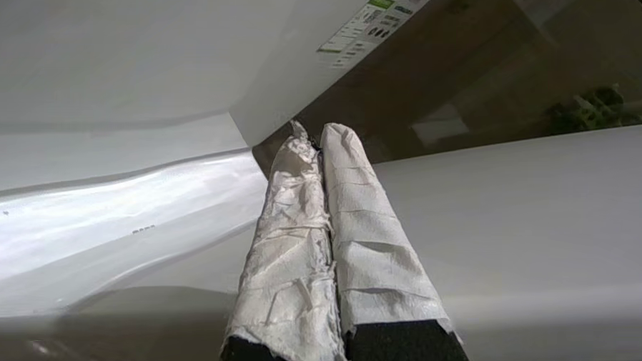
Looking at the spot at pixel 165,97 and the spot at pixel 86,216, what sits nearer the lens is the spot at pixel 165,97.
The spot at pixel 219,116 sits 41 centimeters from the camera.
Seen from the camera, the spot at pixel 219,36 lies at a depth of 29 centimeters.
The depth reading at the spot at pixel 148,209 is 41 centimeters.
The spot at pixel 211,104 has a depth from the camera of 37 centimeters.
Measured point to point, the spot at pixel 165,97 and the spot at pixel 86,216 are 13 centimeters apart.
